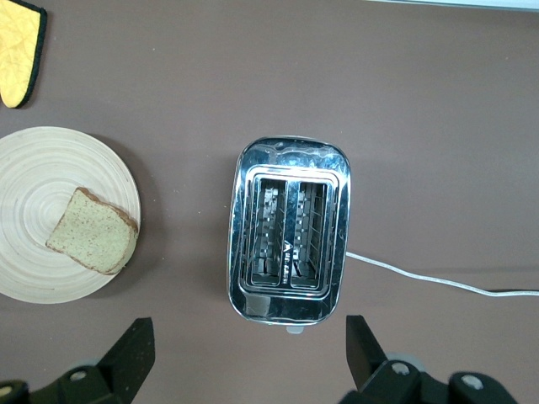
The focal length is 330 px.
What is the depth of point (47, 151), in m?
0.561
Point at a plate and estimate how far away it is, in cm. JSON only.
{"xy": [45, 160], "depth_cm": 56.7}
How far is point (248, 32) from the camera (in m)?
0.588
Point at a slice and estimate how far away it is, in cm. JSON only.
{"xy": [94, 233], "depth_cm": 56.2}
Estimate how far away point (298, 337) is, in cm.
61.6
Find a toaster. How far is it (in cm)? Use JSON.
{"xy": [290, 194], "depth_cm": 42.7}
